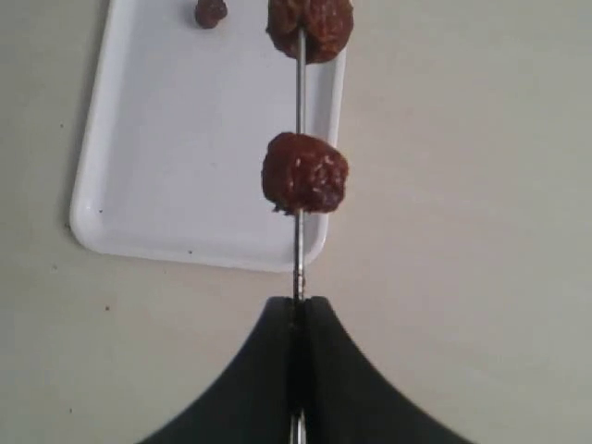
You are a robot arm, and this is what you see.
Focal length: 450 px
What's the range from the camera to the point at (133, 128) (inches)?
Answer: 14.0 in
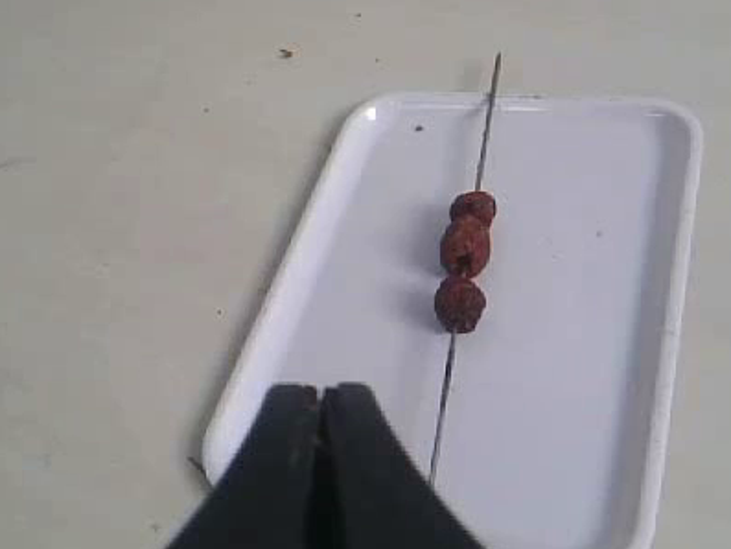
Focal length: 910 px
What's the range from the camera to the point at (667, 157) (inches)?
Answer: 18.4 in
